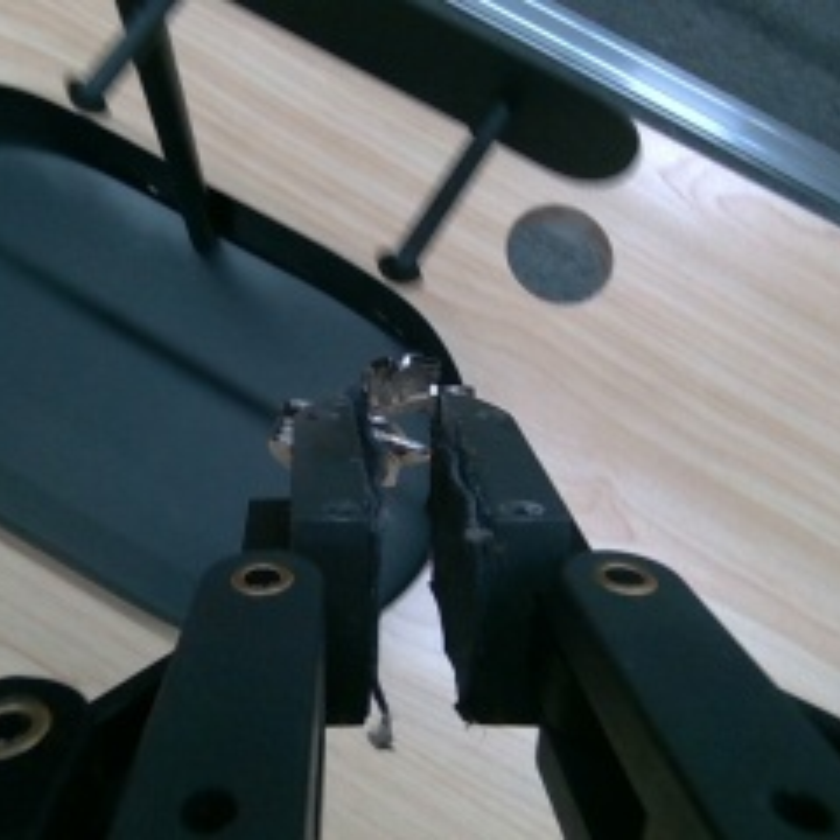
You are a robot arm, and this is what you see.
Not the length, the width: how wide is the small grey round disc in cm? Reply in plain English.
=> The estimated width of the small grey round disc is 4.7 cm.
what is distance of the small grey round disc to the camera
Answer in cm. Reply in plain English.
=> Along the camera's viewing axis, the small grey round disc is 34.5 cm out.
